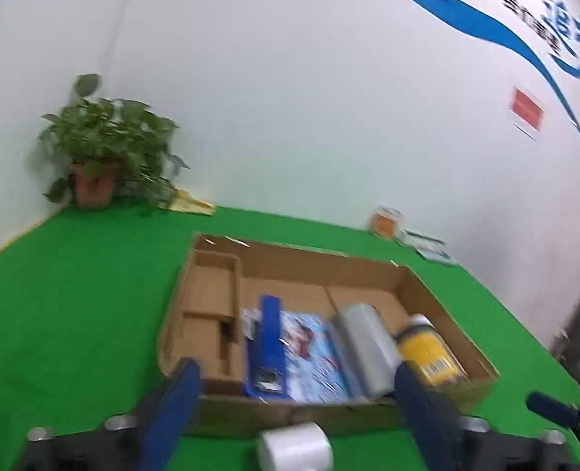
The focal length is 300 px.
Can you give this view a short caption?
Divided cardboard tray of assorted items
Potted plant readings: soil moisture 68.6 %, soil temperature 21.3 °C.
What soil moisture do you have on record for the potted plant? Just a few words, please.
68.6 %
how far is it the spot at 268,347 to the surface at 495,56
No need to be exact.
1308 mm.
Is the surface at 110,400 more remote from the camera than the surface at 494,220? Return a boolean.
False
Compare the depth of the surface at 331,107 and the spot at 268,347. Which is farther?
The surface at 331,107.
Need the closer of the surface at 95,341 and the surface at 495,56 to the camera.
The surface at 95,341.
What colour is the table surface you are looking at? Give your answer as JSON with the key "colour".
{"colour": "green"}
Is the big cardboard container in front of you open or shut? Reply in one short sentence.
It is open at the top.
